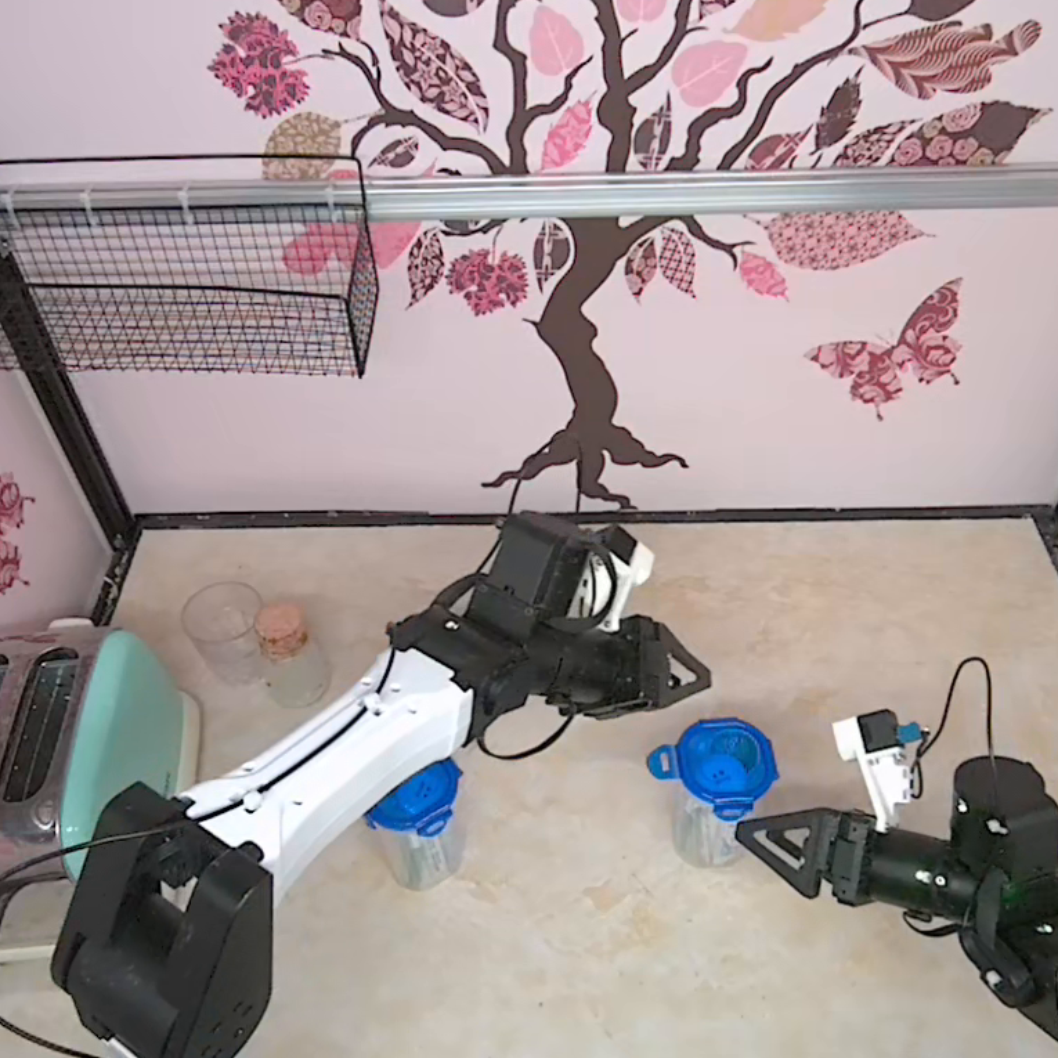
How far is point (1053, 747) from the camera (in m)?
1.032
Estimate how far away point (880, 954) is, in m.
0.892
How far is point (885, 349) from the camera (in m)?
1.129
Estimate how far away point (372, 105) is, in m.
0.900
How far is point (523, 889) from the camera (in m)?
0.933
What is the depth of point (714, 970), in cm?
88.8
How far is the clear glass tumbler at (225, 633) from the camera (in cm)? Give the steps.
Actual size ~ 11.7 cm
Endpoints: (225, 580), (225, 686)
Size in the image = 686 - 580 = 106 px
Focal length ~ 1000 px
Depth = focal length * actual size / size in the image = 1000 * 11.7 / 106 = 110.4 cm
